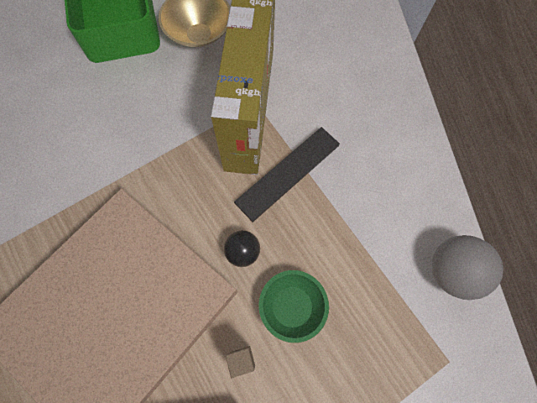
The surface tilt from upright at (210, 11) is 46 deg.
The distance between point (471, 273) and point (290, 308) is 18.2 cm.
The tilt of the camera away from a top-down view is 19 deg.
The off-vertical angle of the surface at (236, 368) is 90 deg.
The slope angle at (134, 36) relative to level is 90 deg.
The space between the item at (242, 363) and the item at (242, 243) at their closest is 8.0 cm.
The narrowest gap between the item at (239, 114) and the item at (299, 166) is 0.8 cm.
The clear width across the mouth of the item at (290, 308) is 6.3 cm.
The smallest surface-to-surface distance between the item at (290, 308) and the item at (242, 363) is 2.4 cm.
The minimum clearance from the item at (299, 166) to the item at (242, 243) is 1.9 cm.
